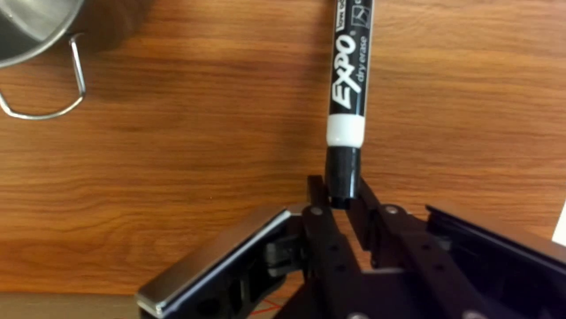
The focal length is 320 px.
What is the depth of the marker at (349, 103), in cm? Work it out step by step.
True size ≈ 1.7 cm
Edge pixels: (330, 102), (365, 105)
Apparent size = sqrt((365 - 330)^2 + (105 - 102)^2) = 35 px
Distance from the camera = focal length * true size / apparent size = 320 * 1.7 / 35 = 15.5 cm
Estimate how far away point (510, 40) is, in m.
0.178
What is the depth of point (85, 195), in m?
0.201
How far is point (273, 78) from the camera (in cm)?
18.2
